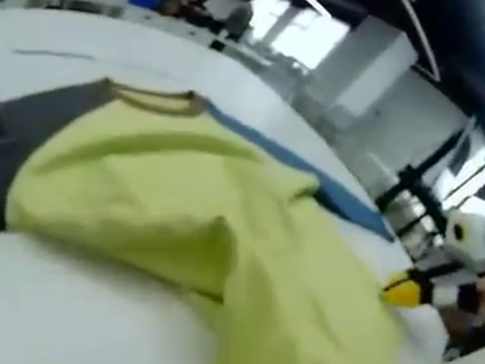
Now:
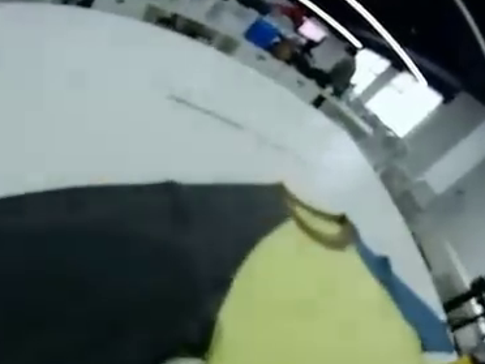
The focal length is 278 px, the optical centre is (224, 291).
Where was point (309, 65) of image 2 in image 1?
[201, 16]
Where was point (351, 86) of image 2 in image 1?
[249, 29]
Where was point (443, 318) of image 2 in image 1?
[373, 209]
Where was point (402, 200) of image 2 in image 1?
[320, 126]
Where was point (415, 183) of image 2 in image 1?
[331, 108]
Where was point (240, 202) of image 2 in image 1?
[61, 99]
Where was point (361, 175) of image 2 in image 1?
[248, 86]
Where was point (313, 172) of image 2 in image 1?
[174, 78]
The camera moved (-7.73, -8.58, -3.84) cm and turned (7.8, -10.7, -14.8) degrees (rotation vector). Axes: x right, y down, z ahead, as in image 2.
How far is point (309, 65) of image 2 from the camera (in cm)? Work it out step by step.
In image 1: (201, 16)
Lens distortion: too large to triangulate
Depth by eye ≈ 168.8 cm
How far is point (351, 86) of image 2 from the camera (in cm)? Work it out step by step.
In image 1: (249, 29)
Lens distortion: too large to triangulate
Depth by eye ≈ 249.9 cm
